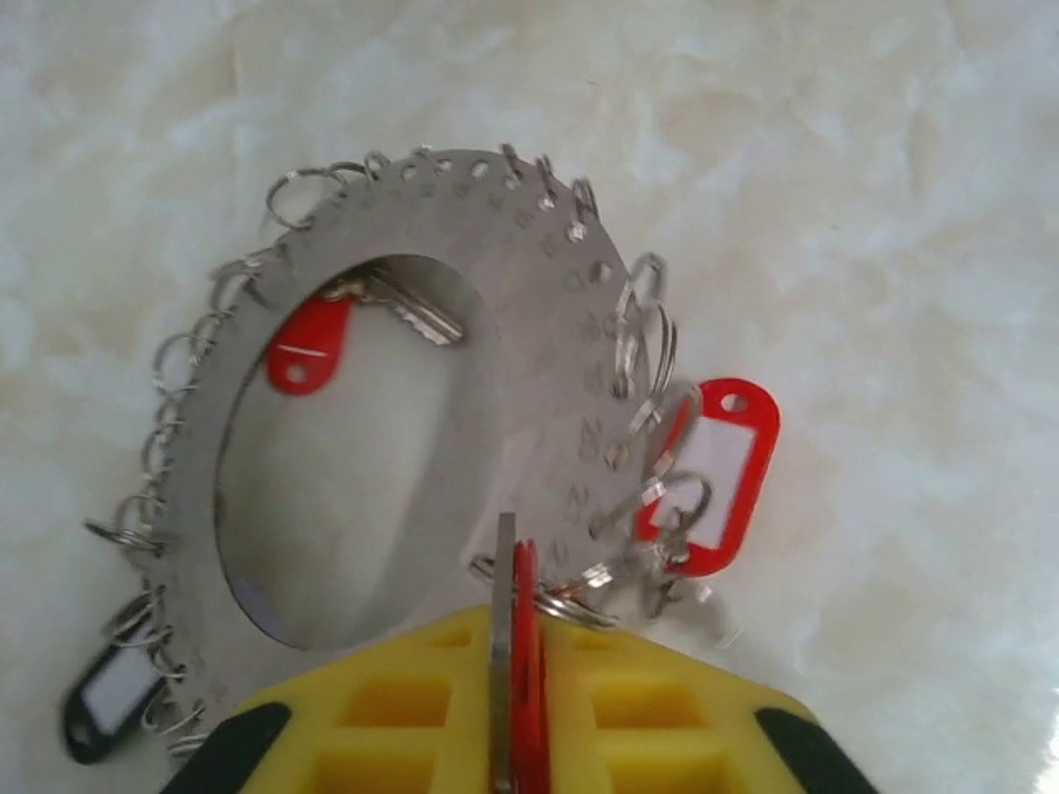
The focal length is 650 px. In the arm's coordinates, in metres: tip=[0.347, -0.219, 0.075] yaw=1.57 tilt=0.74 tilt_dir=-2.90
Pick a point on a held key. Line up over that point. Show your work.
Held key: at (525, 604)
Going straight down, the gripper lands at: (579, 616)
Offset right in the image ≈ 0.006 m (as if seen from straight overhead; perspective puts the point's pixel left of the landing spot)
Offset up in the image ≈ 0.006 m
Image right, in the arm's axes = (cos(yaw), sin(yaw)) = (cos(1.57), sin(1.57)) = (0.001, 1.000)
Image up, in the arm's axes = (-sin(yaw), cos(yaw)) = (-1.000, 0.001)
Move = offset right × image right + offset up × image up = 0.006 × (0.001, 1.000) + 0.006 × (-1.000, 0.001) = (-0.006, 0.006) m
New position = tip + move = (0.347, -0.219) + (-0.006, 0.006) = (0.341, -0.213) m
Distance to move = √((-0.006)² + 0.006²) = 0.008 m
Lined up before the move (within 0.02 m)? 0.008 < 0.02, so yes
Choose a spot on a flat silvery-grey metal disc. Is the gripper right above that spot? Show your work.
Flat silvery-grey metal disc: at (530, 364)
Going straight down, the gripper lands at: (579, 616)
Offset right in the image ≈ -0.002 m
Offset up in the image ≈ 0.047 m
Image right, in the arm's axes = (cos(yaw), sin(yaw)) = (cos(1.57), sin(1.57)) = (0.001, 1.000)
Image up, in the arm's axes = (-sin(yaw), cos(yaw)) = (-1.000, 0.001)
Move = offset right × image right + offset up × image up = -0.002 × (0.001, 1.000) + 0.047 × (-1.000, 0.001) = (-0.047, -0.002) m
New position = tip + move = (0.347, -0.219) + (-0.047, -0.002) = (0.300, -0.221) m
Distance to move = √((-0.047)² + (-0.002)²) = 0.047 m
Lined up (within 0.02 m)? 0.047 ≥ 0.02, so no
